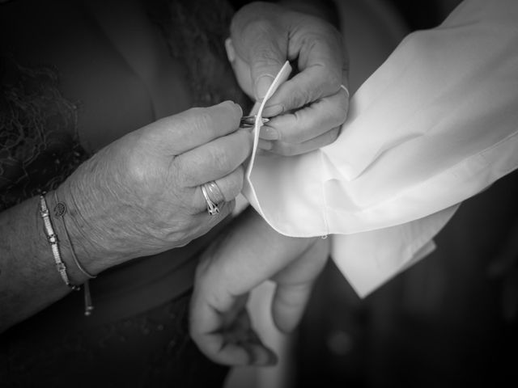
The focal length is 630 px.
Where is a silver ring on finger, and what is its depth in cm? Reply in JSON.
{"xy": [210, 201], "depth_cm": 35.4}
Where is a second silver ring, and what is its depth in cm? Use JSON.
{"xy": [212, 196], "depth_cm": 35.4}
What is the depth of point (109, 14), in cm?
42.1
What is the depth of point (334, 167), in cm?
38.2
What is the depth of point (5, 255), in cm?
37.5
